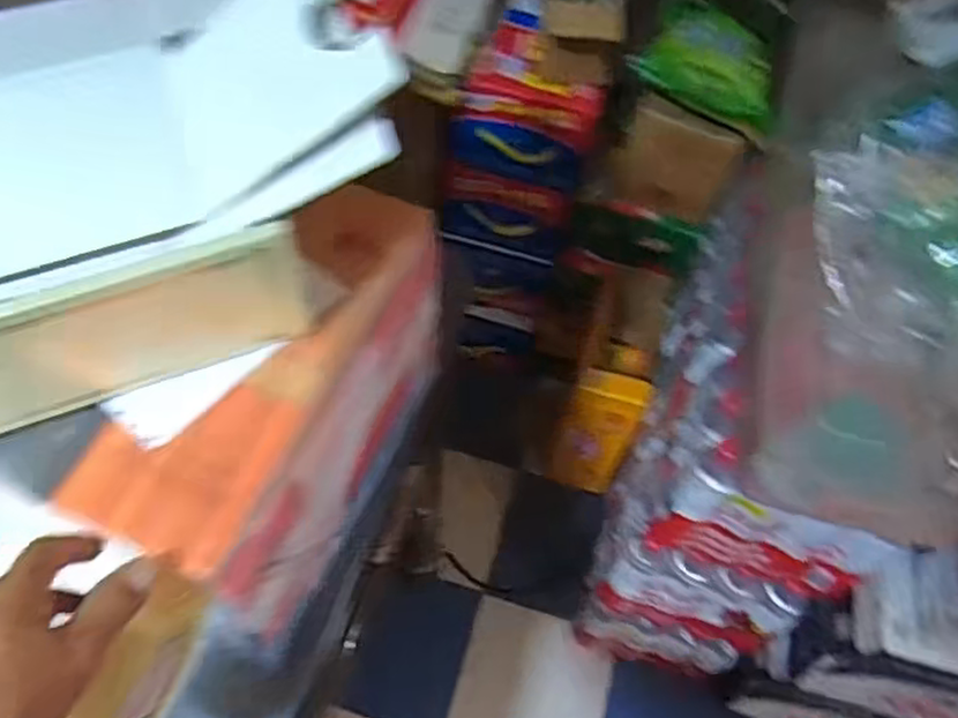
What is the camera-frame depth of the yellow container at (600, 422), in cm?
134.1
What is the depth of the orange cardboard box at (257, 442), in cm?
55.8
